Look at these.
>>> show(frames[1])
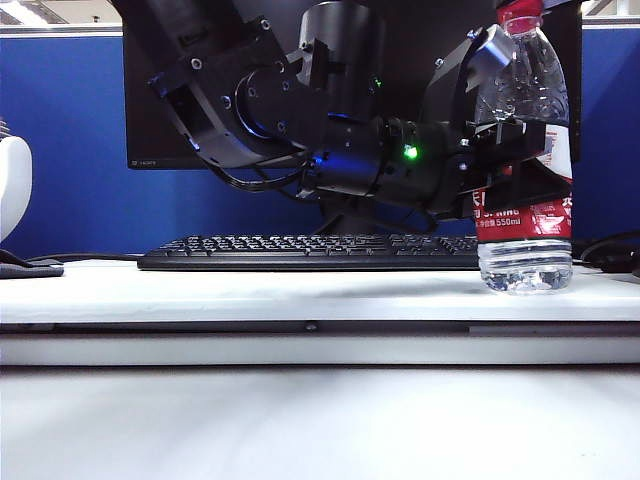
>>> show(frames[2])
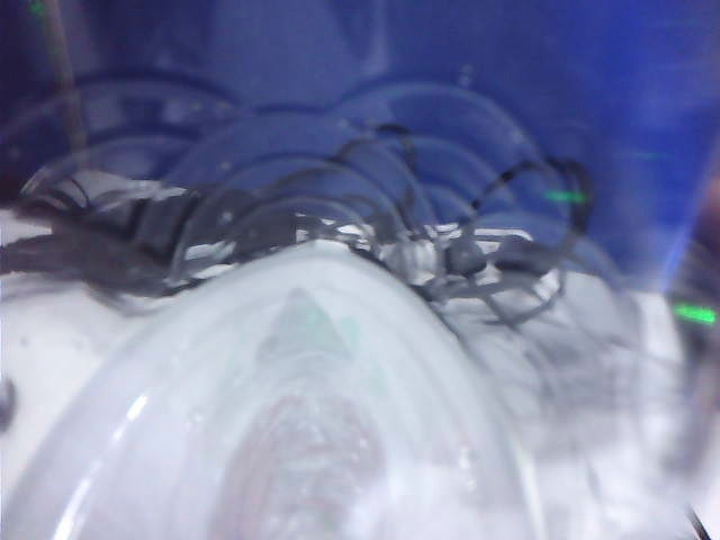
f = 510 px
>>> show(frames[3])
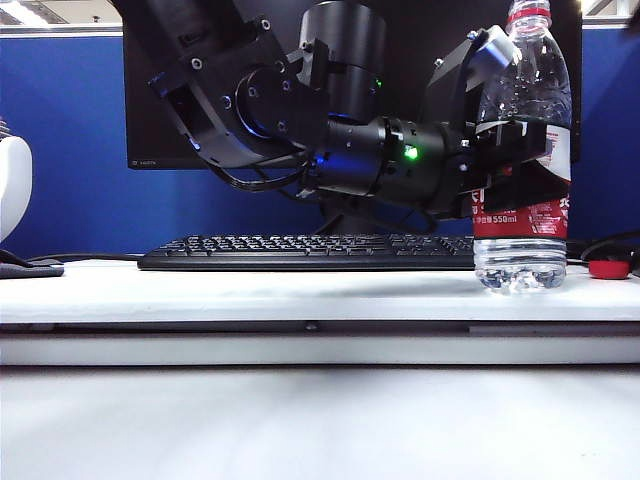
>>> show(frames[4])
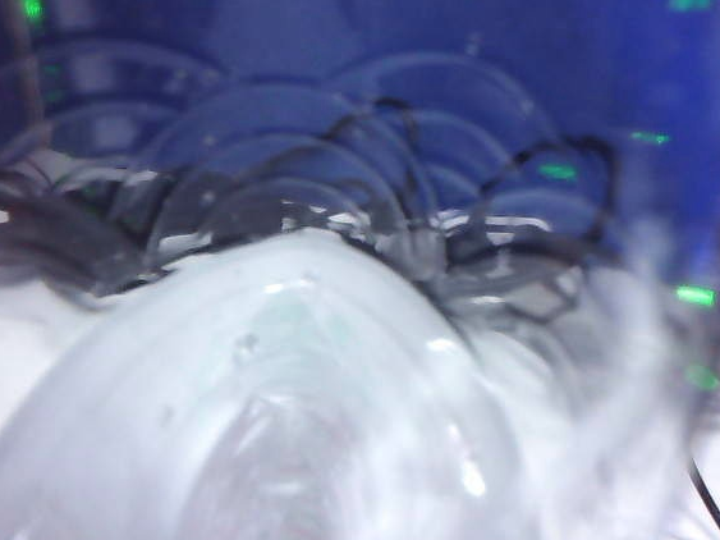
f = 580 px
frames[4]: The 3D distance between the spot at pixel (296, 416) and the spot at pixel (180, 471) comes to 41 mm.
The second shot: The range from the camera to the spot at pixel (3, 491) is 169 mm.
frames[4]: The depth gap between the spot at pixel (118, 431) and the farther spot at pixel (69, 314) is 53 mm.
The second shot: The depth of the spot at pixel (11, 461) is 178 mm.
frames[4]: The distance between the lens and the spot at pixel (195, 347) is 225 mm.
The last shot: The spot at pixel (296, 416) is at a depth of 202 mm.
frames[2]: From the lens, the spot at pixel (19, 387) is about 204 mm away.
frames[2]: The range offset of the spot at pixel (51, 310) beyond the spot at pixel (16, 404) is 46 mm.
